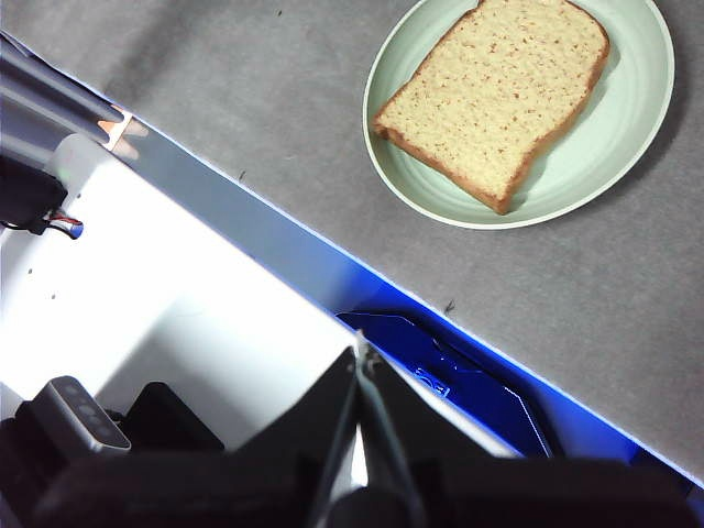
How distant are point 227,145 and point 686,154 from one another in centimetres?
35.2

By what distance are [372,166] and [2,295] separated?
43.6 centimetres

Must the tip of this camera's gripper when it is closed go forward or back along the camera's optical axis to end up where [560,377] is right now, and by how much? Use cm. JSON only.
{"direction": "forward", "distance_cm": 16.9}

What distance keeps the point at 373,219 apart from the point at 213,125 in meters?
0.191

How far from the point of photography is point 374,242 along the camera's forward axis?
14.63 inches

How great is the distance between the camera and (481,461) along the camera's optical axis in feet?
0.190

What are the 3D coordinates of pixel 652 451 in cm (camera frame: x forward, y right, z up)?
(27.7, 16.2, -10.5)

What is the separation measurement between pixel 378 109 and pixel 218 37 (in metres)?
0.214

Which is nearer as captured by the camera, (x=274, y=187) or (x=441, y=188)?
(x=441, y=188)

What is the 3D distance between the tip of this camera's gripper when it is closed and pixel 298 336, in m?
0.262

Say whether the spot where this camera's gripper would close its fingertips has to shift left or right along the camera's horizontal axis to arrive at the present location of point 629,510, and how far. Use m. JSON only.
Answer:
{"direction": "right", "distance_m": 0.029}

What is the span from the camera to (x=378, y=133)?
362 mm

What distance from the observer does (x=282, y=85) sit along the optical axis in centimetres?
43.8

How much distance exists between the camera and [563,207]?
30.8 centimetres

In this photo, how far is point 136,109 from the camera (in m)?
0.503

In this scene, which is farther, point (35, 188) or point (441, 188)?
point (35, 188)

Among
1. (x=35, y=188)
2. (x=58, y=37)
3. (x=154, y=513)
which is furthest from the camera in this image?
(x=58, y=37)

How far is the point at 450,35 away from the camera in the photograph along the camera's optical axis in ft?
1.161

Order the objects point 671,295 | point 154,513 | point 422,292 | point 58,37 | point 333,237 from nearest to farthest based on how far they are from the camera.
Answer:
point 154,513
point 671,295
point 422,292
point 333,237
point 58,37

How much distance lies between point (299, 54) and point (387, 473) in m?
0.416

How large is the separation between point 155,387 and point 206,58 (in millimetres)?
311

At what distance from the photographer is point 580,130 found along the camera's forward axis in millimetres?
327

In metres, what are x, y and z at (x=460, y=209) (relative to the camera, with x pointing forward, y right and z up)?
(0.336, 0.067, 0.036)

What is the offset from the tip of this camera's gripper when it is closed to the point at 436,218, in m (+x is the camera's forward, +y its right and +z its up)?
(0.196, 0.050, 0.055)

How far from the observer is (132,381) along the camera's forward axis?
445 mm

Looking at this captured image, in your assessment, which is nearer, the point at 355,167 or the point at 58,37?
the point at 355,167

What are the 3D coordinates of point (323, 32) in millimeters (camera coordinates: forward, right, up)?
(432, -32, 199)
